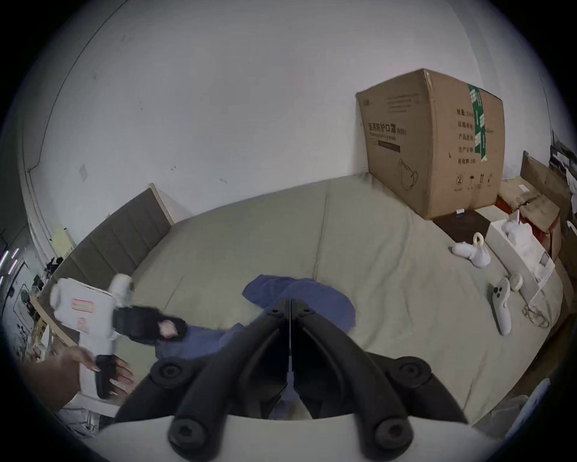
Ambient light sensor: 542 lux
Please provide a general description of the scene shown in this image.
The image shows a wide-angle view of a room with a plain pale wall and a large surface covered in light greenish-grey fabric. Dark blue cloth lies near the centre, various items are gathered along the right side, and a hand holds a white and black device on the left. Black gripper fingers extend into view from the bottom edge.
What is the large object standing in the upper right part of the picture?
It is a brown cardboard box.
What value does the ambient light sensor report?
The ambient light sensor reports 542 lux.
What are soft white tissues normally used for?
Wiping or cleaning hands, faces and surfaces.
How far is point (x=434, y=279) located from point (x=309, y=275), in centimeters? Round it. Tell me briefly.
Point (x=309, y=275) lies at a distance from point (x=434, y=279) of about 32 centimeters.
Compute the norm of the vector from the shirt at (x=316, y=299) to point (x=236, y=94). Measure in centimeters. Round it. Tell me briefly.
The straight-line distance between the shirt at (x=316, y=299) and point (x=236, y=94) is 107 centimeters.
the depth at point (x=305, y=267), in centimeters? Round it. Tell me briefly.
The distance from the camera to point (x=305, y=267) is 46 centimeters.
